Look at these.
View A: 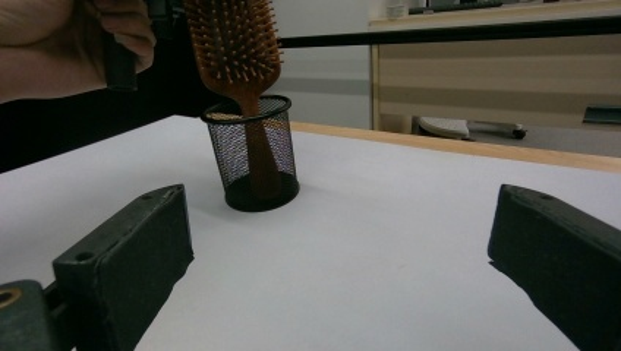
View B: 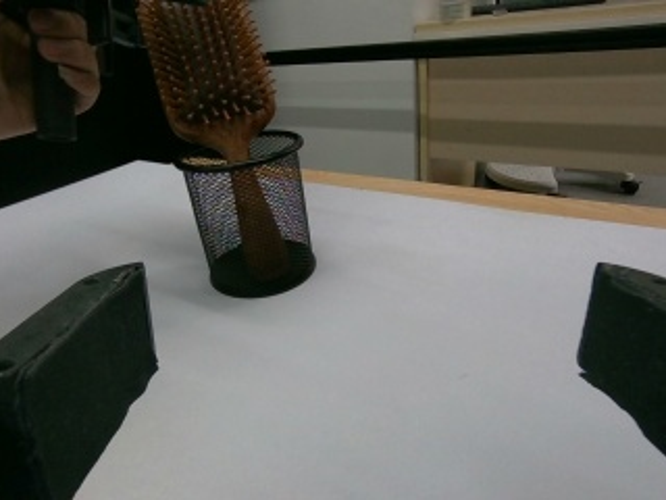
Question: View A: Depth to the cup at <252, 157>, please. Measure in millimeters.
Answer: Around 305mm.

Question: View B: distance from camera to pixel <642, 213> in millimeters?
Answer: It's 433mm away.

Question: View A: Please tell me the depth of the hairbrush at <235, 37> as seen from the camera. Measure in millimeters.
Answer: About 292mm from the camera.

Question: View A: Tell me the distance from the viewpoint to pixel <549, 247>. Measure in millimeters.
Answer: It's 77mm away.

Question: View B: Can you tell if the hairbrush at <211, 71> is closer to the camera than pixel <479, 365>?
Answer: No.

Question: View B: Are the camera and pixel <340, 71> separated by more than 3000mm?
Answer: No.

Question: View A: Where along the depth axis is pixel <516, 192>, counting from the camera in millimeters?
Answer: Roughly 88mm from the viewpoint.

